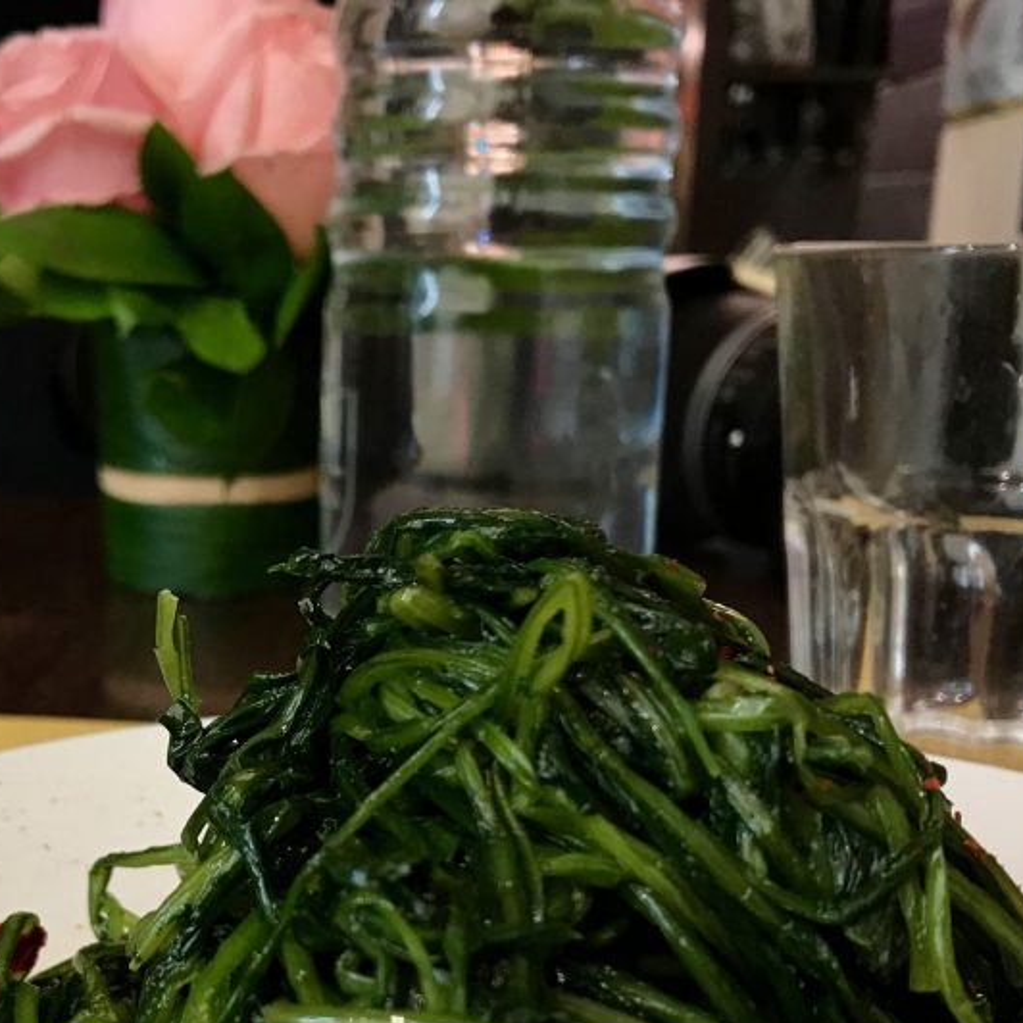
Measured in 3D, the distance from the small vase located at [204, 462] to the camera lens located at [720, 412] is 132mm.
The distance from the camera to the small vase located at [204, 462] comes out to 576mm.
Comparing the camera lens with the spot at [16, 885], the object at greater depth is the camera lens.
The estimated depth of the spot at [1012, 973] from the camera is 328mm.
The Euclidean distance from the spot at [533, 689] to the spot at [791, 856] measures 40mm.
By my estimate, the spot at [791, 856] is 318mm from the camera.
From the viewpoint of this photo, the spot at [533, 689] is 321mm away.
As the crow flies, the spot at [16, 885] to the spot at [1012, 973] is 153mm.
